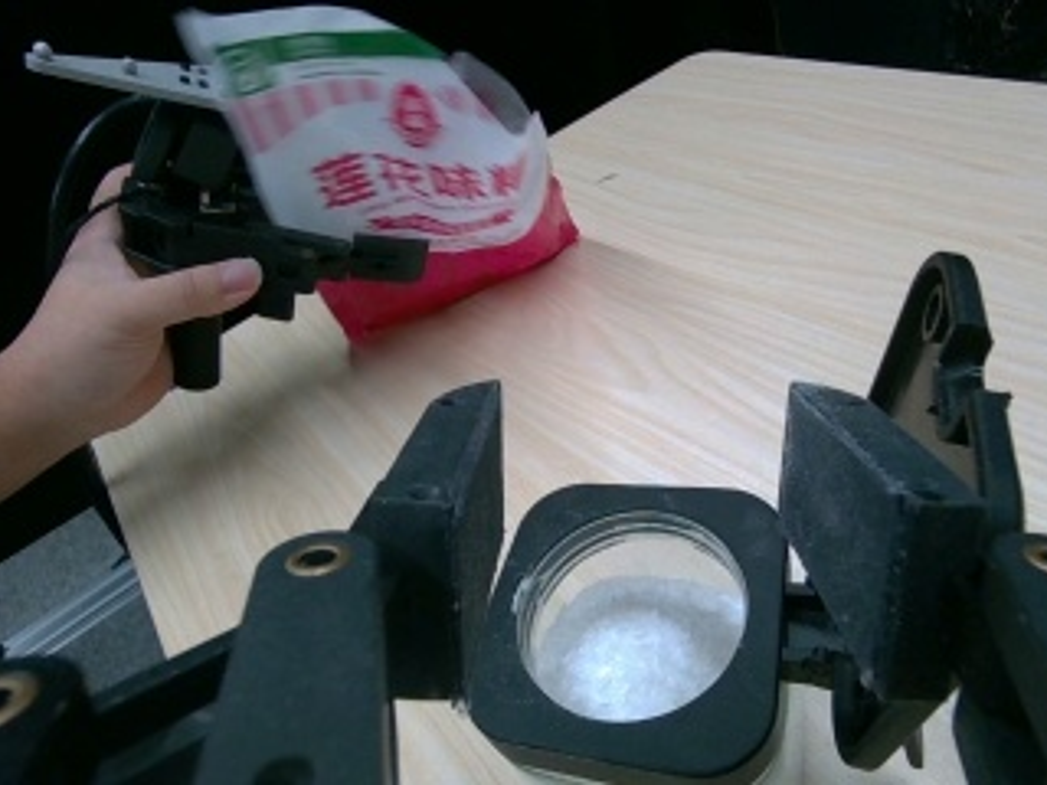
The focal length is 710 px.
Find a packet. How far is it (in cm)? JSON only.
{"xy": [390, 139], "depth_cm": 32.6}
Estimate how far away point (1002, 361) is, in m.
0.302
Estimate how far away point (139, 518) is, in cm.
36.8
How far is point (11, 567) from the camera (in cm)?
133.0
